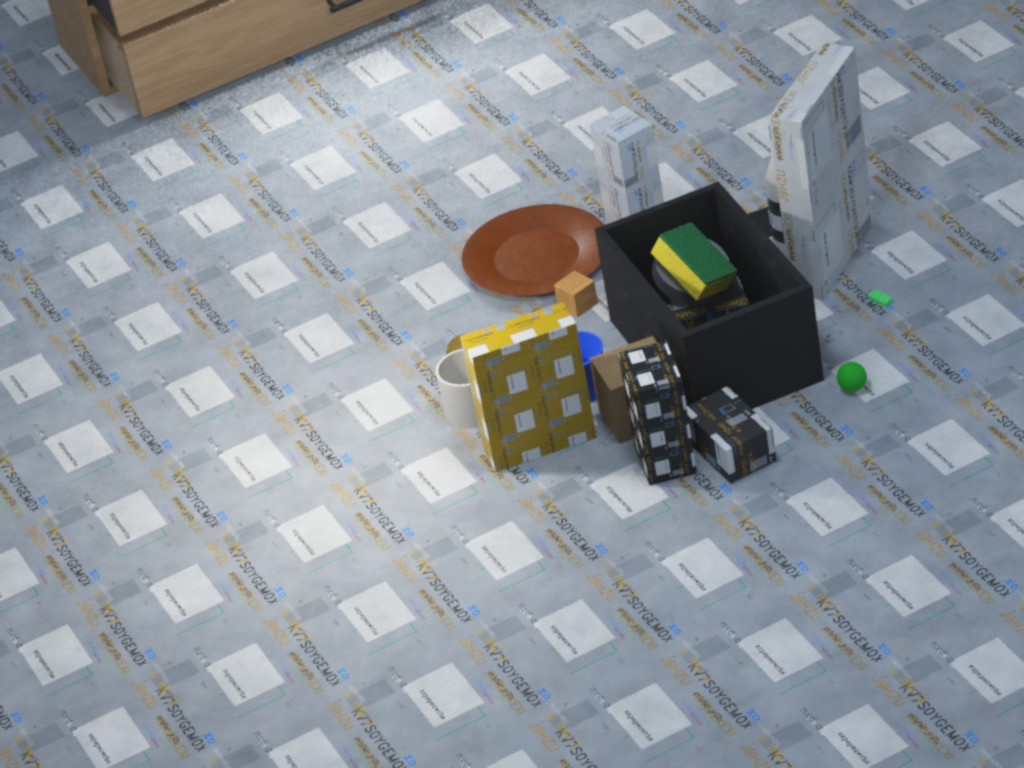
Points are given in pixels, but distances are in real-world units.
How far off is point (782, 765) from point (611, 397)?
0.690m

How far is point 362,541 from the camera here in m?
4.627

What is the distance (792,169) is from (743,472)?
18.08 inches

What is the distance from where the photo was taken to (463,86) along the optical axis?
5466 millimetres

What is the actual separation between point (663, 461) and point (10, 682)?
939 mm

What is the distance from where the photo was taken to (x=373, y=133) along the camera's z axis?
5400mm

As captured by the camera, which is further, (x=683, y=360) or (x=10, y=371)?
(x=10, y=371)

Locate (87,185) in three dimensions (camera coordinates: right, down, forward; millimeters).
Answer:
(-688, -322, 5411)

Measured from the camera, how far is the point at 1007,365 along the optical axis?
4.707 metres

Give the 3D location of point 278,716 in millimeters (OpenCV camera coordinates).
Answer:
(-306, 436, 4382)

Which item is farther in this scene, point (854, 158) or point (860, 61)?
point (860, 61)

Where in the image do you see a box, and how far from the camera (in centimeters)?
(529, 386), 462.9 centimeters

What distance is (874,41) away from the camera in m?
5.384

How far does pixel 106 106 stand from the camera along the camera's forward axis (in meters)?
5.584

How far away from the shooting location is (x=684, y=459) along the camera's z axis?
15.120 ft

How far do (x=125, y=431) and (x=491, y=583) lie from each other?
689 millimetres

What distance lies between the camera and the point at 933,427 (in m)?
4.628
